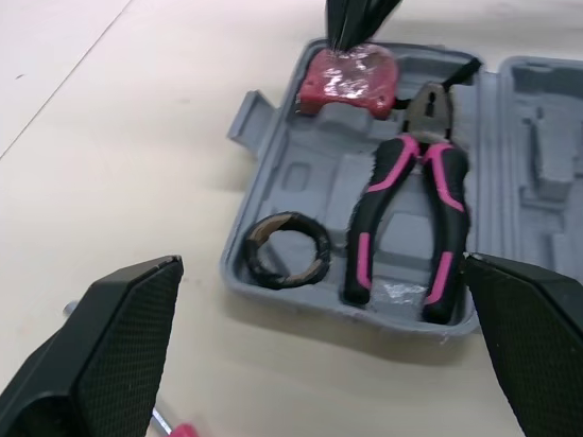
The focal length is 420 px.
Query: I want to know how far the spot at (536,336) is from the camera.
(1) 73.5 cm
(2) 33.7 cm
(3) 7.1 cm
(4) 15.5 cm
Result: 3
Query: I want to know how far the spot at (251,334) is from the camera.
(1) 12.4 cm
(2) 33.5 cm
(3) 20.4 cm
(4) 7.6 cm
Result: 3
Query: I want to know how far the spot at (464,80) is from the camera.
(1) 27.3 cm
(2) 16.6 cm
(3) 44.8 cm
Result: 1
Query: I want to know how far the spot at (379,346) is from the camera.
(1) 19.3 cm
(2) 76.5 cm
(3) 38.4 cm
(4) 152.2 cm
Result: 1
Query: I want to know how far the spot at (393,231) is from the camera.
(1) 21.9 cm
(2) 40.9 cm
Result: 1
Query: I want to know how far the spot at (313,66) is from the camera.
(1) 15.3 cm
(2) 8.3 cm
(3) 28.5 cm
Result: 3
